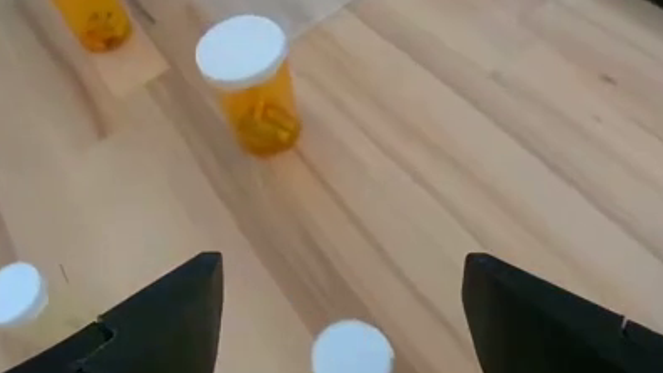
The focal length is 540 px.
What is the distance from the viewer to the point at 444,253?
0.262m

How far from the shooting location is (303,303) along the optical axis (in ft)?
0.843

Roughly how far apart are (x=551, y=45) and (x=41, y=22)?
365 millimetres

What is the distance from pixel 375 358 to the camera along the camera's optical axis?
0.589 ft

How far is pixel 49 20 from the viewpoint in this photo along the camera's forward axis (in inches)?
15.86

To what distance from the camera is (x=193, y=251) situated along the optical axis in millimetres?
279

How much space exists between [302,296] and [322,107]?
4.61 inches

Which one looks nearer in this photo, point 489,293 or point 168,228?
point 489,293

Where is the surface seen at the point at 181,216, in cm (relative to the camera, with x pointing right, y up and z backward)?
(-8.2, -1.6, -29.2)

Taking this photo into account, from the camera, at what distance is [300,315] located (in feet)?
0.834

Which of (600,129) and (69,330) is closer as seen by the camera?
(69,330)

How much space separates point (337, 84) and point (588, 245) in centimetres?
16.2

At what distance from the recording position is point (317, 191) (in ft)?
0.951

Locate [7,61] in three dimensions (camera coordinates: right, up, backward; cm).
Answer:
(-23.9, 9.3, -38.4)

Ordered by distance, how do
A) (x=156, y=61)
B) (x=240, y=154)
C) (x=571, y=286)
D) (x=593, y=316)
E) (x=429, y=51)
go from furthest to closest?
(x=156, y=61)
(x=429, y=51)
(x=240, y=154)
(x=571, y=286)
(x=593, y=316)

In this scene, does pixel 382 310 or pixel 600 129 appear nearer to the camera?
pixel 382 310

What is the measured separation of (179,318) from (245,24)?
22.2 cm

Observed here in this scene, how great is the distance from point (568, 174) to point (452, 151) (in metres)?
0.057

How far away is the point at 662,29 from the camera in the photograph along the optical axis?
0.322 meters

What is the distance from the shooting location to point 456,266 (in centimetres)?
25.8

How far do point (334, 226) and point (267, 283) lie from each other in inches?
1.74

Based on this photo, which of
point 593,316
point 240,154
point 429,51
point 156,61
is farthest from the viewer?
point 156,61

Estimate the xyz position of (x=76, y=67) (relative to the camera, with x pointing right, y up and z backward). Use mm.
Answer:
(-180, 83, -369)
